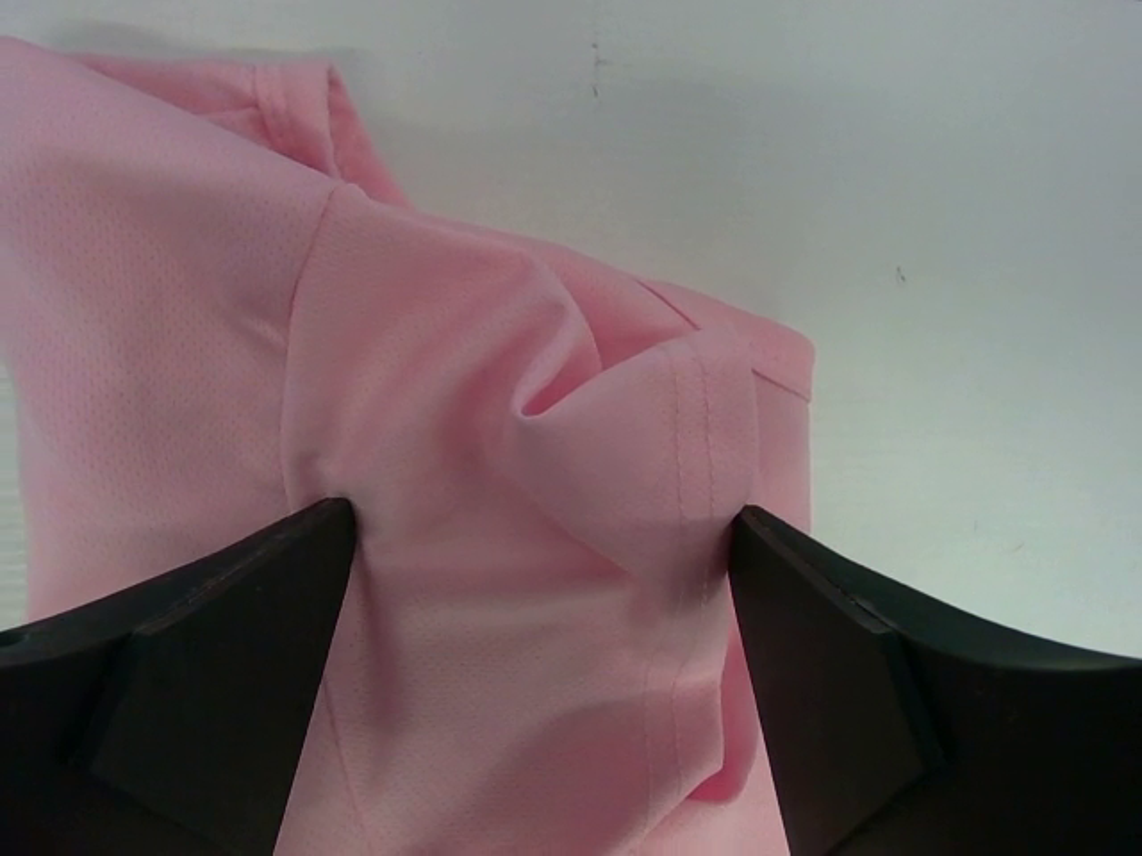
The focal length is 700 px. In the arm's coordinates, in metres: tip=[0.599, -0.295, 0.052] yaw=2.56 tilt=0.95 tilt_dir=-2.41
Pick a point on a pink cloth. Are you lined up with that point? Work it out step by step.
Pink cloth: at (243, 339)
Spot straight below the gripper: (538, 518)
Gap right in the picture ≈ -0.058 m
Gap up in the picture ≈ 0.036 m
Picture right, in the arm's axes = (cos(yaw), sin(yaw)) = (cos(2.56), sin(2.56)) = (-0.836, 0.549)
Picture up, in the arm's axes = (-sin(yaw), cos(yaw)) = (-0.549, -0.836)
Move = gap right × picture right + gap up × picture up = -0.058 × (-0.836, 0.549) + 0.036 × (-0.549, -0.836) = (0.029, -0.062) m
Target = tip + move = (0.599, -0.295) + (0.029, -0.062) = (0.628, -0.357) m
Distance to move = √(0.029² + (-0.062)²) = 0.068 m
Lined up (within 0.02 m)? 0.068 ≥ 0.02, so no
